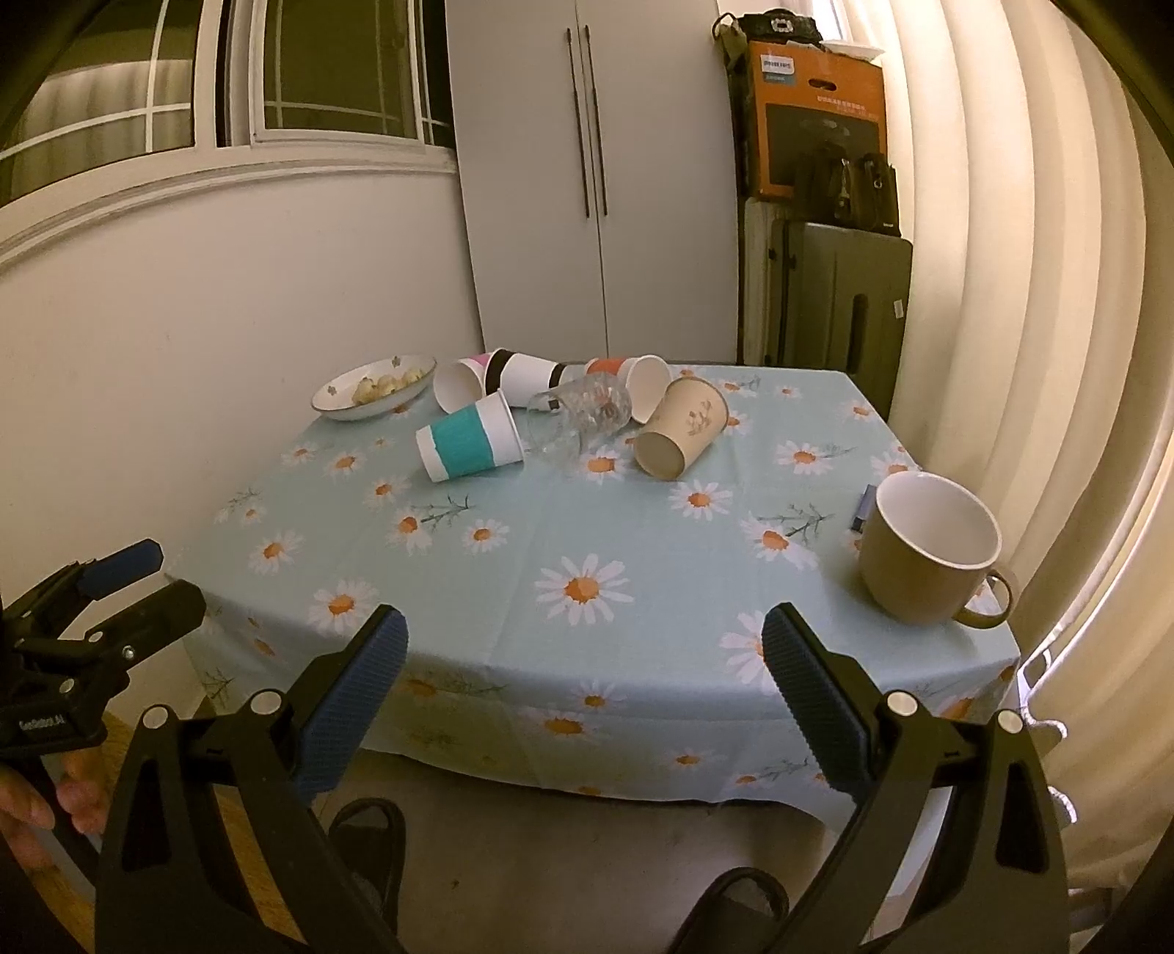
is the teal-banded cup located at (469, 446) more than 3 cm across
Yep.
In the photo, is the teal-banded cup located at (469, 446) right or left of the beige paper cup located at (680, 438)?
left
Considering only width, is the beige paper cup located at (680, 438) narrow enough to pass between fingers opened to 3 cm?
Nope.
